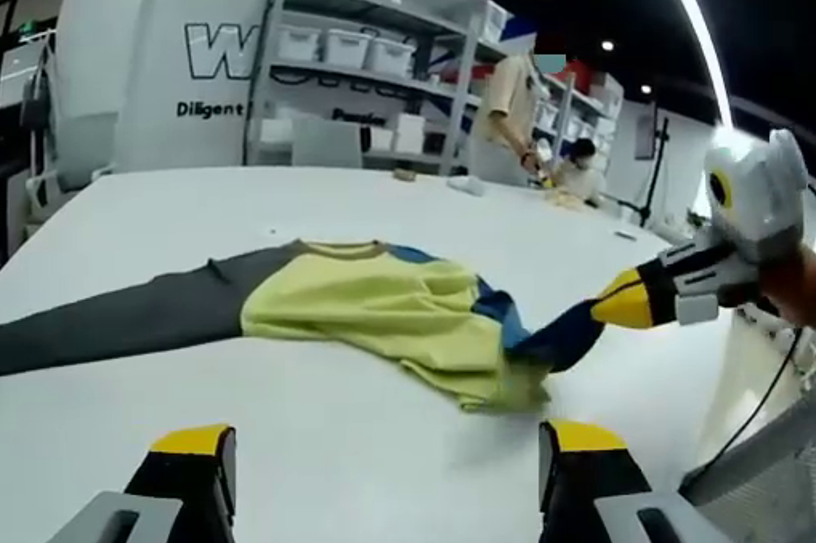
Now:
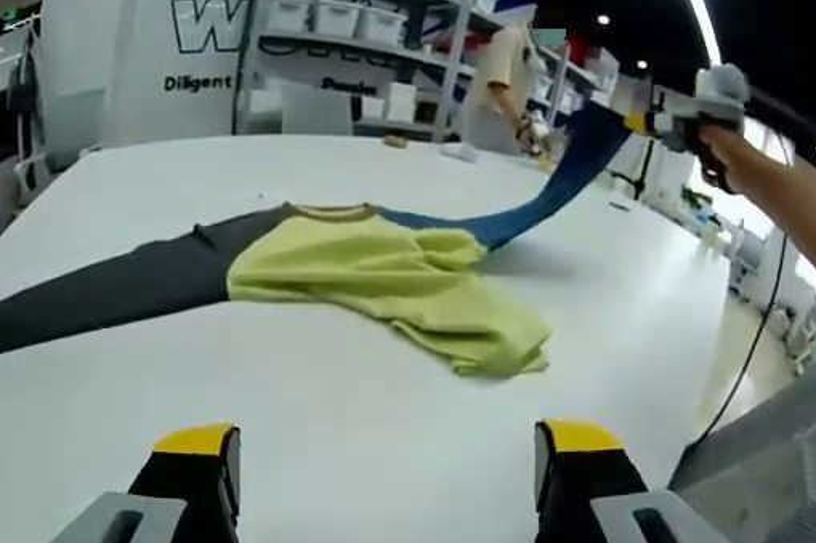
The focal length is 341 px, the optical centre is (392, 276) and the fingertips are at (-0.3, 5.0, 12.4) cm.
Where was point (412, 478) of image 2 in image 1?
[418, 508]
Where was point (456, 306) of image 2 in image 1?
[462, 346]
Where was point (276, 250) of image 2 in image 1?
[289, 288]
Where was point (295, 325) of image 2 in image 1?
[305, 362]
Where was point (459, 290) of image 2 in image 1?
[465, 330]
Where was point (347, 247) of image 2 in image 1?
[357, 287]
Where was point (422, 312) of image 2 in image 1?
[429, 351]
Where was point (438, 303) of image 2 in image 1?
[445, 343]
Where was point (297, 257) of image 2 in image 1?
[309, 295]
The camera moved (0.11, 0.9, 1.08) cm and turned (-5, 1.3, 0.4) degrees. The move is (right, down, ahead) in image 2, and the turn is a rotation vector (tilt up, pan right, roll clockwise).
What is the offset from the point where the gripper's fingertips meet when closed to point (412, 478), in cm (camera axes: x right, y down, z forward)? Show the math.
In image 1: (418, 508)
Lens distortion: too large to triangulate
Depth ~ 17.1 cm
Right of the camera ~ 1.2 cm
Down from the camera ~ 11.6 cm
From the fingertips = (right, down, depth) - fingertips = (1.2, 11.6, 17.1) - (-0.3, 5.0, 12.4) = (1.5, 6.6, 4.7) cm
Would the fingertips close on that exact spot? no
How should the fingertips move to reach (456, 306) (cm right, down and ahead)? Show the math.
In image 1: (462, 346)
Lens distortion: small
Corrected for the turn = (462, 346) rotated by (5, -1.3, -0.4) degrees = (453, 315)
Disparity in y = 315 - 306 = 9 px, too small to triangulate
Depth ~ 28.6 cm
Right of the camera = (x - centre x) * depth / focal length = (456 - 392) * 28.6 / 341 = 5.4 cm
Down from the camera = (y - centre y) * depth / focal length = (306 - 276) * 28.6 / 341 = 2.5 cm
From the fingertips = (right, down, depth) - fingertips = (5.4, 2.5, 28.6) - (-0.3, 5.0, 12.4) = (5.7, -2.5, 16.2) cm
Would the fingertips close on that exact spot? no
